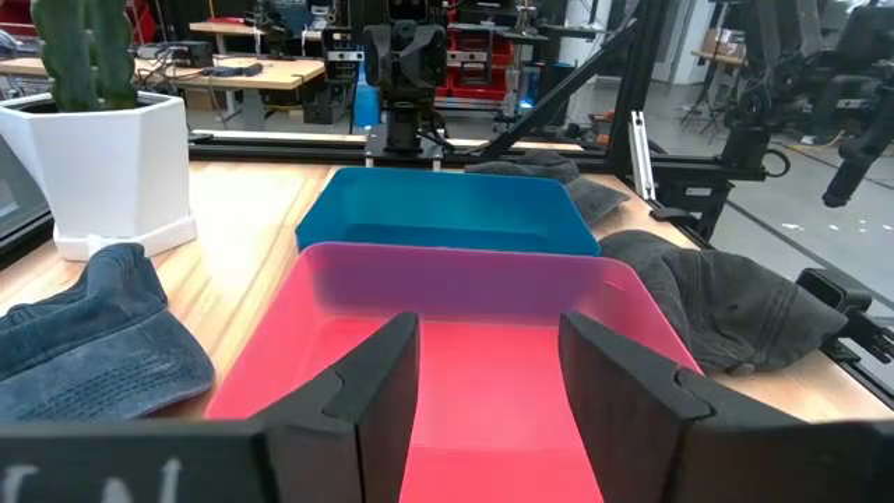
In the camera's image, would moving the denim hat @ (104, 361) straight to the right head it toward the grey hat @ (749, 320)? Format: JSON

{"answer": "yes"}

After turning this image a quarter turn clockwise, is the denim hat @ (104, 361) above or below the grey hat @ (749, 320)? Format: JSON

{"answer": "above"}

